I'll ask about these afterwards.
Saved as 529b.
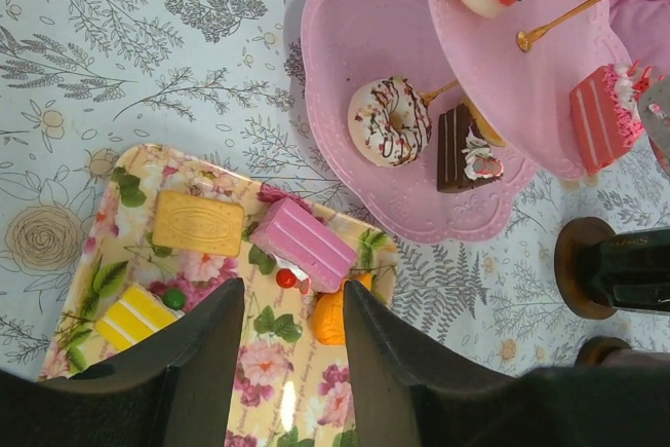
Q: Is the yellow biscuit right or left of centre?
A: left
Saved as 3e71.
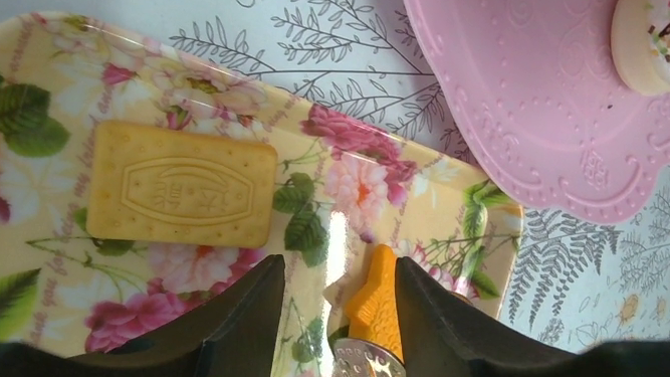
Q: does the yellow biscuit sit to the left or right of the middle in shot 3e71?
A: left
